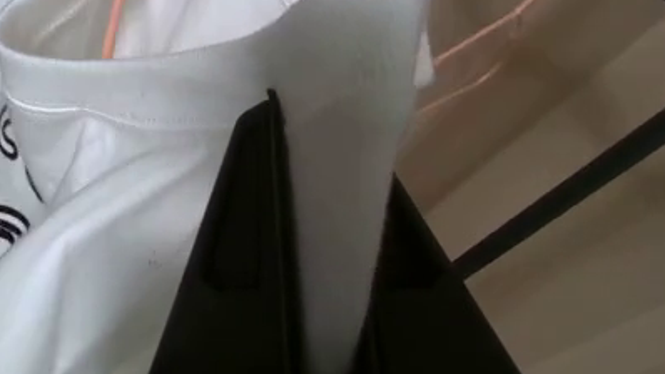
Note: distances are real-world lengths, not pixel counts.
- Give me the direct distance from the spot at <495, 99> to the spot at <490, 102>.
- Roughly 0.8 cm in a straight line.
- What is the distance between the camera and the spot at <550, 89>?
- Around 70.6 cm.
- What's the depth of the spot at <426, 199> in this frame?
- Looks like 82.7 cm.
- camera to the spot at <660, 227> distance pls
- About 69.1 cm from the camera.
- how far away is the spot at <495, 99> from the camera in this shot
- I'd say 74.0 cm.
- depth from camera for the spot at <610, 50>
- 66.7 cm from the camera.
